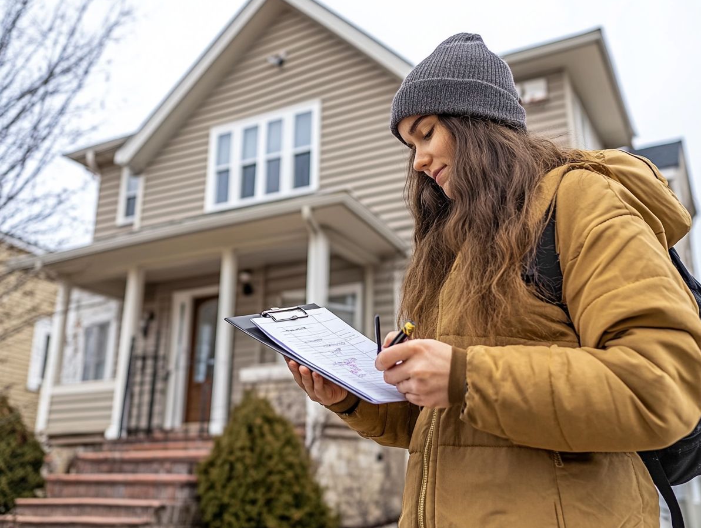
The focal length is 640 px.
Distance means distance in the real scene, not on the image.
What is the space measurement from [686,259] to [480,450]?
11.5 meters

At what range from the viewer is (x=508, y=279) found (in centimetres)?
125

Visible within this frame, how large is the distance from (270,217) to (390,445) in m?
6.26

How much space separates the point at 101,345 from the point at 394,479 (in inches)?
241

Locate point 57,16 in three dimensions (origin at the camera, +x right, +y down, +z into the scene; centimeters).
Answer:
(-228, -193, 499)

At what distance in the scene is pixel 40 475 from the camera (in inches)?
302

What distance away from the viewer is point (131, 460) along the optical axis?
23.2 ft

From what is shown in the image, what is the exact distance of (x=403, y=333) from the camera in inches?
47.3

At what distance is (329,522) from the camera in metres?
6.06

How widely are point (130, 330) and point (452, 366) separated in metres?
8.16

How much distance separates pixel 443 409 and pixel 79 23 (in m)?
4.93

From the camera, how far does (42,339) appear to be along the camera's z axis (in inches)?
619

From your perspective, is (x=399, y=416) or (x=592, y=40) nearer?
(x=399, y=416)

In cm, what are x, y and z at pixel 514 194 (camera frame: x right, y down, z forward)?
(35, -15, 135)

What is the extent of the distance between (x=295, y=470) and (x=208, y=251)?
3.65m

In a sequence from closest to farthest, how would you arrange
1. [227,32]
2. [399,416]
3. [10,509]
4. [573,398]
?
1. [573,398]
2. [399,416]
3. [10,509]
4. [227,32]

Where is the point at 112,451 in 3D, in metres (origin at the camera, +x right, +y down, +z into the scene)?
(-2.89, 2.27, 7.80)

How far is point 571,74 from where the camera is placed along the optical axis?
8.87 metres

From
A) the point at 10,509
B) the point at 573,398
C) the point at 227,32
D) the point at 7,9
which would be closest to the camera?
the point at 573,398

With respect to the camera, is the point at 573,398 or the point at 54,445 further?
the point at 54,445

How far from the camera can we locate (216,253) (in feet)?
28.5

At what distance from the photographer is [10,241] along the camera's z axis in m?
5.56

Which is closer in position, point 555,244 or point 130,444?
point 555,244
